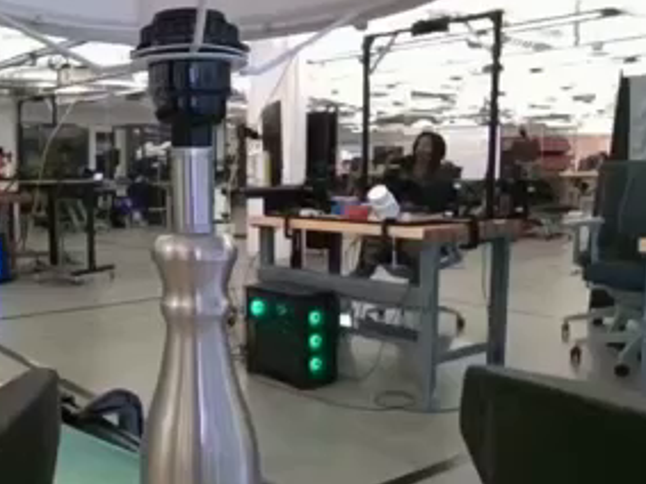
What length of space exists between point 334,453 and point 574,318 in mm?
2216

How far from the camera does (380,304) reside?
3.67m

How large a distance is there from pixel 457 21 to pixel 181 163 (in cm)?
476.5

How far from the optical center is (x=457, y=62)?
490.7cm

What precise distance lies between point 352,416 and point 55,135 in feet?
10.79

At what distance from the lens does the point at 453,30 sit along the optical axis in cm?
487.6

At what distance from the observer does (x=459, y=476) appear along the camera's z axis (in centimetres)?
276.3

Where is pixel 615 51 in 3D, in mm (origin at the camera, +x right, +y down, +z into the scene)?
(1934, -1280, 5458)

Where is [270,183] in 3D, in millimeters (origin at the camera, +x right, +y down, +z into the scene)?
(-364, -381, 4942)

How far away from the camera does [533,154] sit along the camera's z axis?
17.104 feet

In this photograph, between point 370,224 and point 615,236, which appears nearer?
point 370,224

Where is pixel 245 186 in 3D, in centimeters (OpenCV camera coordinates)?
(-52.3, -36.3, 487.3)

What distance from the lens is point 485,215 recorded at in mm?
3723

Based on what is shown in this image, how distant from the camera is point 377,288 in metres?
3.67

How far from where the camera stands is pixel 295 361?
378.2 cm

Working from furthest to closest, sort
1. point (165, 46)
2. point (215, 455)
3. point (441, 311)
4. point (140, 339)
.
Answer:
1. point (140, 339)
2. point (441, 311)
3. point (215, 455)
4. point (165, 46)

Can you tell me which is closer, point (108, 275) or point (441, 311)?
point (441, 311)

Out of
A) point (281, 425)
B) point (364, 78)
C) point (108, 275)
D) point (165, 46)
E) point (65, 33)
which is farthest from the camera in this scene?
point (108, 275)

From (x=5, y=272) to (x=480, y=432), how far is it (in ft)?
20.01

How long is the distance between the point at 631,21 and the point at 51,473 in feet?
19.36

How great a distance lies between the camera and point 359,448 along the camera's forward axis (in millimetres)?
2990

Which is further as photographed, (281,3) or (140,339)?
(140,339)

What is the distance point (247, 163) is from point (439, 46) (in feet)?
4.70
